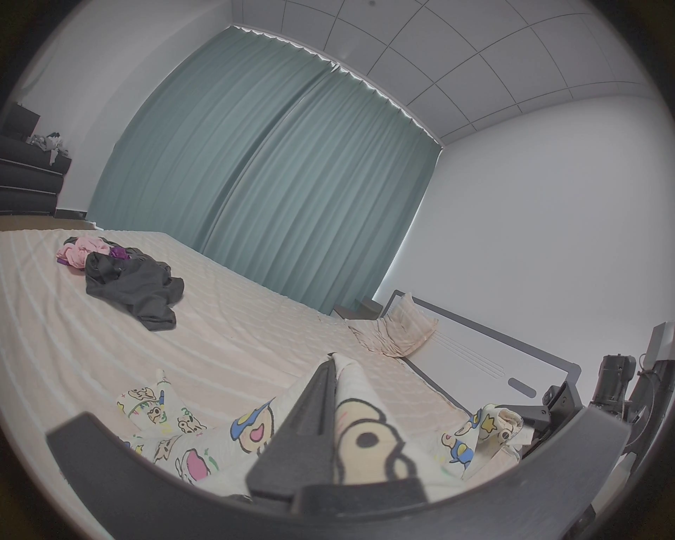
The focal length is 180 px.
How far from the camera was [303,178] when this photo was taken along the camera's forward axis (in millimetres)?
1528

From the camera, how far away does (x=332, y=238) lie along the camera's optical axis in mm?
1695

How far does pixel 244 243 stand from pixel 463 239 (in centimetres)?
178.0

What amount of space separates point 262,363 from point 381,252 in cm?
164.6

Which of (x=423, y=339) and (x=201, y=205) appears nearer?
(x=423, y=339)

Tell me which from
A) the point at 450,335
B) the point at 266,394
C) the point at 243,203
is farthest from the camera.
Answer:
the point at 243,203

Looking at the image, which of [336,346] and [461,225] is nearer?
[336,346]

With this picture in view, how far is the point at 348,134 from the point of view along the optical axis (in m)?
1.580

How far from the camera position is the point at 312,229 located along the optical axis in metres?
1.625

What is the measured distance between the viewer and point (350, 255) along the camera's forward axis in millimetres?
1783

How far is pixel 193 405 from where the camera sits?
0.234 meters

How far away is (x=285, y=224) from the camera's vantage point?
154.2 cm

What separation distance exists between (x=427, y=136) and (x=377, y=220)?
1412 millimetres

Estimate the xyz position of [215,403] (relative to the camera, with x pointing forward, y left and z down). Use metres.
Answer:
(0.269, 0.241, 0.266)

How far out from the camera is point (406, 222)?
192.6 centimetres

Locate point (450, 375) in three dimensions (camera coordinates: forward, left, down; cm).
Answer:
(83.0, -64.4, 59.7)

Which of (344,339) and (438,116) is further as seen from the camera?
(438,116)

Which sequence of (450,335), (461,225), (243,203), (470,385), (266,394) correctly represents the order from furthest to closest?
1. (243,203)
2. (461,225)
3. (450,335)
4. (470,385)
5. (266,394)

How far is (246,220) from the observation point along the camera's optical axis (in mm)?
1435

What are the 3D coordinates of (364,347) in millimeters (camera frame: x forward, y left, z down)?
(1073, -171, 484)

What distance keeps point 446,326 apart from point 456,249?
1.961 feet

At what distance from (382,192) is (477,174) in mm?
951

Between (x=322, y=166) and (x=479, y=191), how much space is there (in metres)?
1.407
